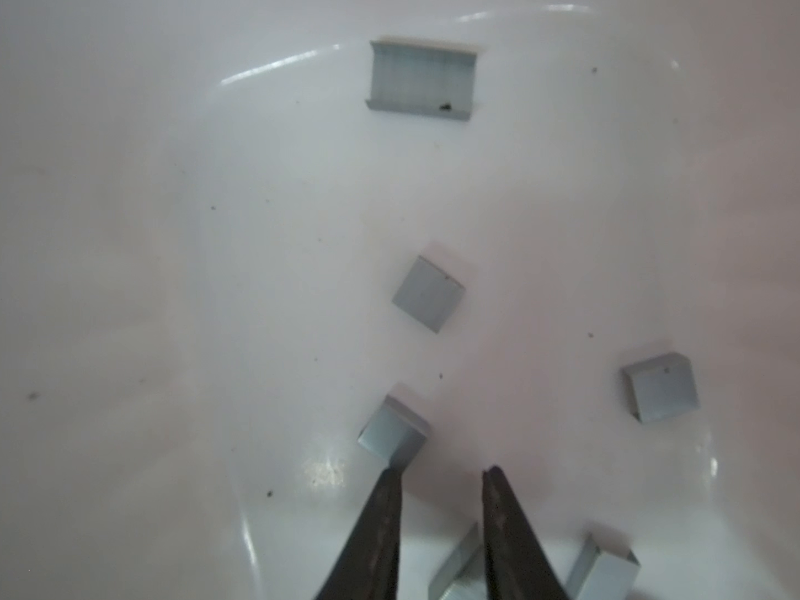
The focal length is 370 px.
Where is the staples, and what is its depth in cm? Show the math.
Pixel: (430, 295)
Edges: (405, 278), (453, 311)
Size in the image = √((453 − 405)² + (311 − 278)²) = 58 px
True size ≈ 1.4 cm
Depth = focal length × true size / size in the image = 370 × 1.4 / 58 = 8.9 cm
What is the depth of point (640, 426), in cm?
10.0
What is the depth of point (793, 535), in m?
0.09
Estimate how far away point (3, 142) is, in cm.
6.2
